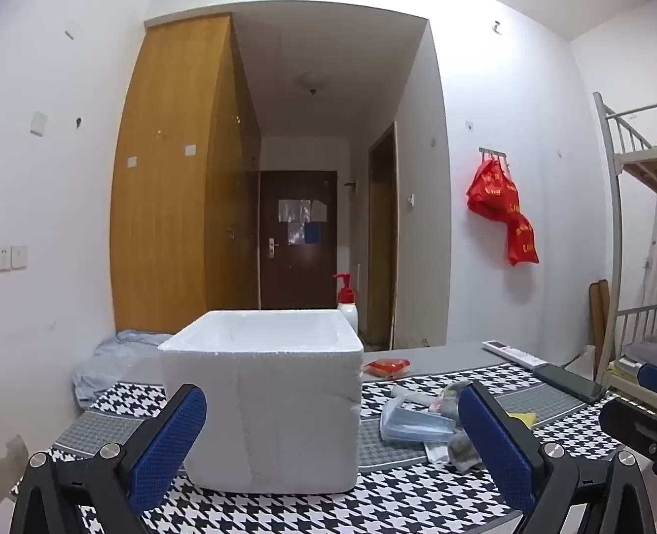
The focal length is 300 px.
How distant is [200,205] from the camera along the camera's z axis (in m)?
1.444

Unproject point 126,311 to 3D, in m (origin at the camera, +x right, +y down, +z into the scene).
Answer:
(-1.130, 0.220, 1.414)

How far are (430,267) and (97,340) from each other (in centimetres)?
191.9

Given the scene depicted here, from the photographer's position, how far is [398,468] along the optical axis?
28.3 cm

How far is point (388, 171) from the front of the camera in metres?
2.750

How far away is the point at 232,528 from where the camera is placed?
18.7 cm

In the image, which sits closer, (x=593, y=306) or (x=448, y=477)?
(x=448, y=477)

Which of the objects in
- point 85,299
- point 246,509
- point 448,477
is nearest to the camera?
point 246,509

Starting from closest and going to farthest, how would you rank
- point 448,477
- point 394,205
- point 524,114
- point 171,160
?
point 448,477 → point 171,160 → point 524,114 → point 394,205

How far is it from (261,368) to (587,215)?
2.510m

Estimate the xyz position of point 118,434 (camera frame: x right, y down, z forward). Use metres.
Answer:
(-0.298, 0.226, 0.302)

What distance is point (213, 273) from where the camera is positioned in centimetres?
166.1

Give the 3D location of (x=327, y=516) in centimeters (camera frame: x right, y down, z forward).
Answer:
(-0.1, 23.1, 21.2)

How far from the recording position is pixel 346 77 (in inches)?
94.17

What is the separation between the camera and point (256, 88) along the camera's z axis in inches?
100.63

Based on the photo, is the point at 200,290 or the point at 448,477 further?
the point at 200,290

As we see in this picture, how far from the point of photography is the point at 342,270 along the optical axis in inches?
163.15

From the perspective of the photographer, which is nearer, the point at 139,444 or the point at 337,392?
the point at 139,444

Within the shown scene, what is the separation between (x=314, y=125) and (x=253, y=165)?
990 millimetres

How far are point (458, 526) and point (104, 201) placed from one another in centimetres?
184.1

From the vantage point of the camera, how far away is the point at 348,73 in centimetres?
232.9

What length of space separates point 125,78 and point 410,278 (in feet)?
7.587

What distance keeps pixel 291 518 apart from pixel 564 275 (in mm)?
2205
